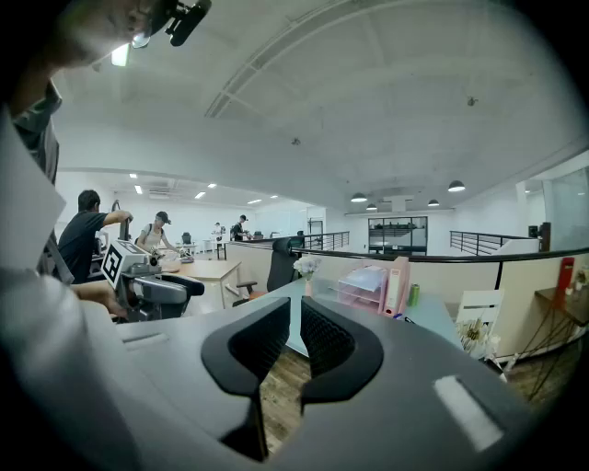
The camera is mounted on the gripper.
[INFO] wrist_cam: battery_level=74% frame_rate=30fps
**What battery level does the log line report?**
74%

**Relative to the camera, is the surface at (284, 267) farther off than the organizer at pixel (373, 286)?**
yes

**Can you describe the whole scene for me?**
This is a wide fisheye view of a bright, white-walled workspace with hanging lamps and black railings, seen past a pair of black gripper fingers. A desk in the middle holds office supplies and flowers, with an office chair beside it. On the left, someone stands close to the camera, and several other people are at work further back.

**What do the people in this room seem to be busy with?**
Working with handheld gripper devices at tables

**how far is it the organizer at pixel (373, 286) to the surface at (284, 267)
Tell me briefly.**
approx 0.94 meters

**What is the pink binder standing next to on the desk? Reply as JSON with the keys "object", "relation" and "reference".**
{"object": "pink binder", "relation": "next to", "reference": "translucent pink container"}

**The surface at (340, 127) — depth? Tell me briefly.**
Looks like 2.67 meters.

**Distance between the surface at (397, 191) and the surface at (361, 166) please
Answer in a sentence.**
That's roughly 2.74 meters.

